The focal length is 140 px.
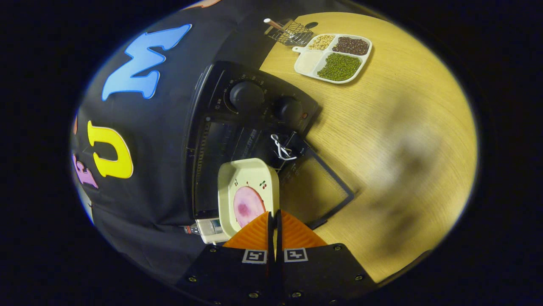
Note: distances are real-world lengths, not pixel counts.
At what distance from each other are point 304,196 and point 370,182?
10.2cm

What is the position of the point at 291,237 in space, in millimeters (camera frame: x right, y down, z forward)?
(14, 71, 86)

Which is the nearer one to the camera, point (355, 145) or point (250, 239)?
point (250, 239)

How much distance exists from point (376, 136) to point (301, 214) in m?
0.173

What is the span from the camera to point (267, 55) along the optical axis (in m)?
0.325

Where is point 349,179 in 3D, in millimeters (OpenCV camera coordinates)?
(112, 40, 171)

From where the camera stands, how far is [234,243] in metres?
0.076

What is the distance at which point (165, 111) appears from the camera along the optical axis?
0.390 metres

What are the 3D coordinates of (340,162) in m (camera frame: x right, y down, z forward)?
(0.102, 0.012, 0.185)

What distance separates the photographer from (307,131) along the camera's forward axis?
0.773 ft

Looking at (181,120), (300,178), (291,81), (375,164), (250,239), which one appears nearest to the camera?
(250,239)

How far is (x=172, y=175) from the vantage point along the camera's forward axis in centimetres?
54.8

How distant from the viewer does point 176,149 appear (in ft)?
1.659

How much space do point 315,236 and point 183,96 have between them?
60.8 centimetres

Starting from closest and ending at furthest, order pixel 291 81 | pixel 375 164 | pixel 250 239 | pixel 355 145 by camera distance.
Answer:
pixel 250 239, pixel 375 164, pixel 355 145, pixel 291 81

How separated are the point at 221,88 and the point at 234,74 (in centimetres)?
2.1

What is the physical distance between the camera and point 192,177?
0.176m

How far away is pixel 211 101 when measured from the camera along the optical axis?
119 mm

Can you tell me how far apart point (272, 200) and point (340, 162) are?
0.400ft

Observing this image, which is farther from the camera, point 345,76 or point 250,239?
point 345,76

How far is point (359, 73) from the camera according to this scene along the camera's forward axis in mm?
144

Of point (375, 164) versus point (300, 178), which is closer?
point (375, 164)

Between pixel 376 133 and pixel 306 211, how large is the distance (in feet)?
0.538
